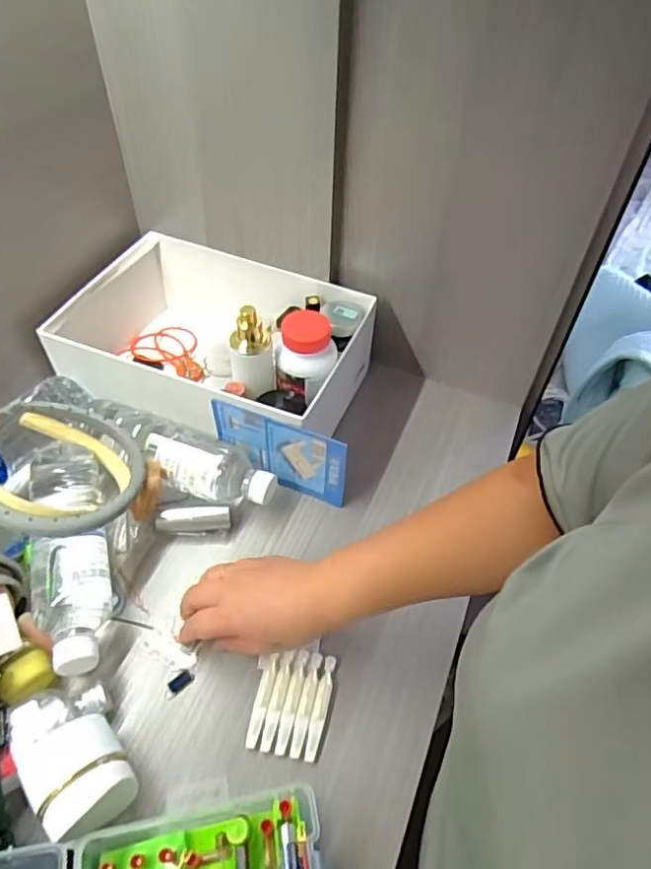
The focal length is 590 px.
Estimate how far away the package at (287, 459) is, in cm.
59.1
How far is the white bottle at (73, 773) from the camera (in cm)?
43.2
